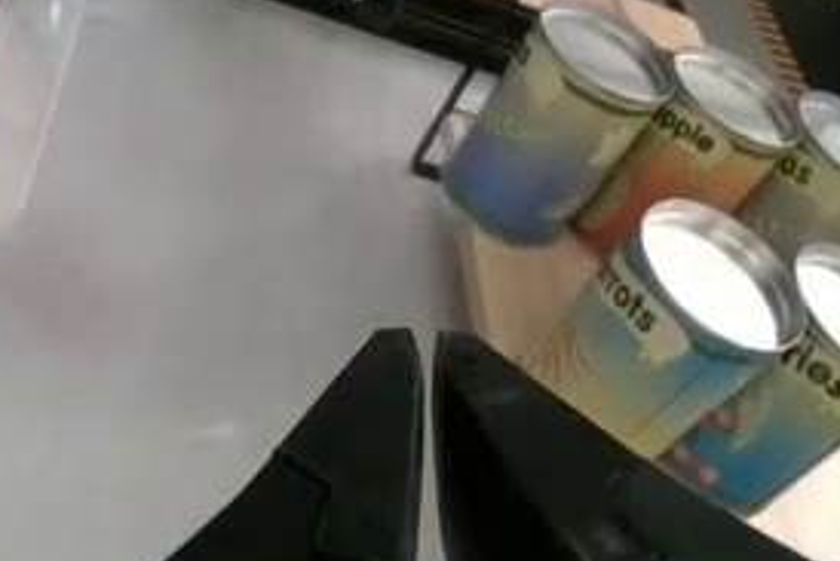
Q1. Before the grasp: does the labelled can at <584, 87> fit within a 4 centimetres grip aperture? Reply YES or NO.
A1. NO

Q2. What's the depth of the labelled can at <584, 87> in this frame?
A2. The range from the camera to the labelled can at <584, 87> is 41.8 centimetres.

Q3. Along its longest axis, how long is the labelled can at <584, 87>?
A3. Tip to tip, the labelled can at <584, 87> measures about 11.1 centimetres.

